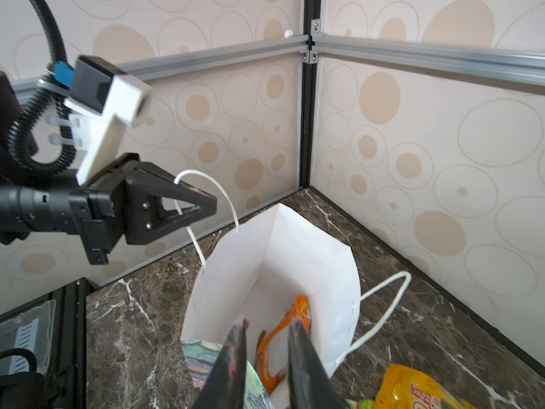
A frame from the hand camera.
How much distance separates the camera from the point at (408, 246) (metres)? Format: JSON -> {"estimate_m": 0.605}
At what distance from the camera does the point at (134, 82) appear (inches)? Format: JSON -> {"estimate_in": 6.8}
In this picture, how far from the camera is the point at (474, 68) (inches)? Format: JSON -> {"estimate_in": 13.6}
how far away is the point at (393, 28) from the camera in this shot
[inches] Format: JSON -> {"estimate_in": 17.6}
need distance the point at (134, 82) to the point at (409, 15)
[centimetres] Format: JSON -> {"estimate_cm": 49.0}
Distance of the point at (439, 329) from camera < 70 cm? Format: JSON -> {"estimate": true}
